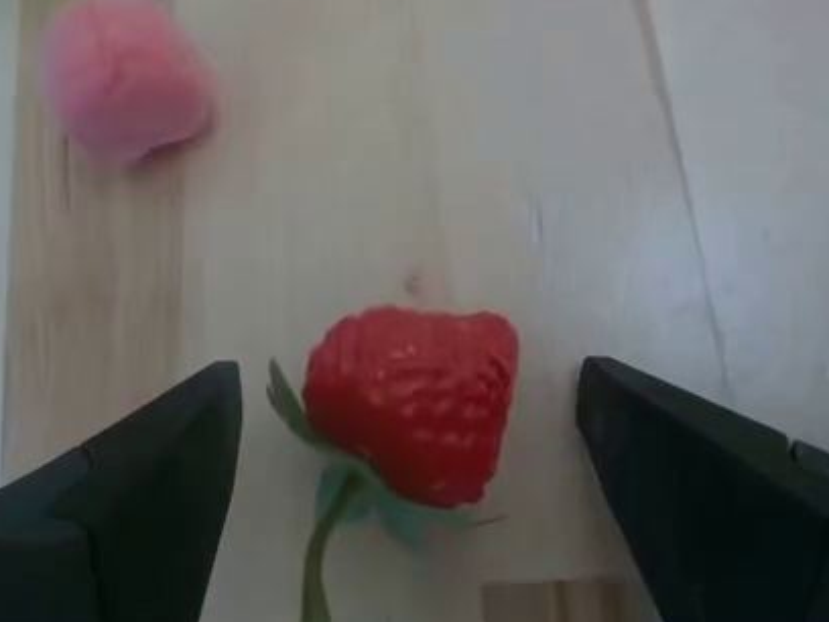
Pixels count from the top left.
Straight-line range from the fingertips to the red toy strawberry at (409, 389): 0.018 m.
